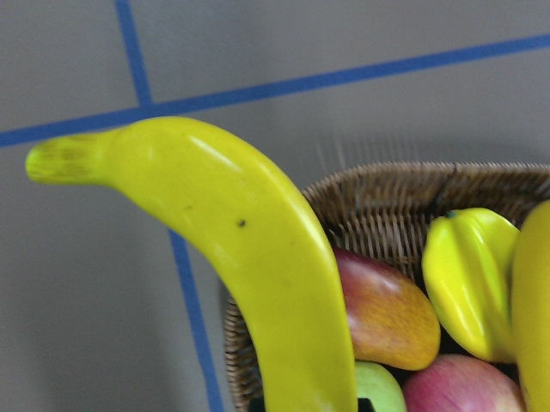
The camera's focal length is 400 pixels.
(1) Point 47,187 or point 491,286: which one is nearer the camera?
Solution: point 491,286
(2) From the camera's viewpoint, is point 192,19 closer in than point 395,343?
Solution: no
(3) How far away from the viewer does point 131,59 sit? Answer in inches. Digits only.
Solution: 10.9
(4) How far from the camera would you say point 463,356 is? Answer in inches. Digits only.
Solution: 10.0
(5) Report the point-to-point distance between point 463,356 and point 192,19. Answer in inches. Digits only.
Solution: 11.5
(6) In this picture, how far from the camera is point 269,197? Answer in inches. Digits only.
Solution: 4.7
